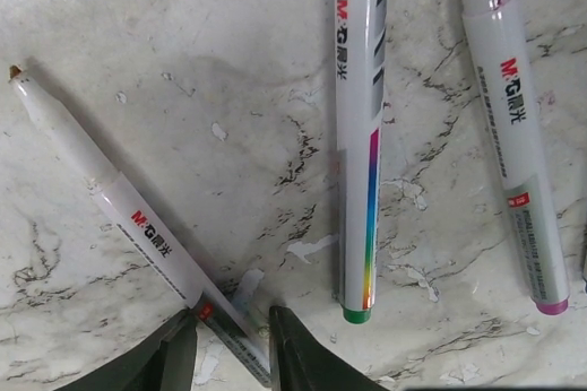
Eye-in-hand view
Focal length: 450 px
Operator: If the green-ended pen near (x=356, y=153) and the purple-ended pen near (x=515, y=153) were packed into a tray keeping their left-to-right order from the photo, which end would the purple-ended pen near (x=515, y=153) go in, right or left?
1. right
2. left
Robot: 1
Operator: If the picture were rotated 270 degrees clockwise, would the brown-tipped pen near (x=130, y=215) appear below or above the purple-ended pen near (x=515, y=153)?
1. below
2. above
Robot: 1
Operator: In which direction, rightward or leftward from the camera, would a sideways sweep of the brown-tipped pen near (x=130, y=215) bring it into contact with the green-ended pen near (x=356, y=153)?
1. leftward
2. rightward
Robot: 2
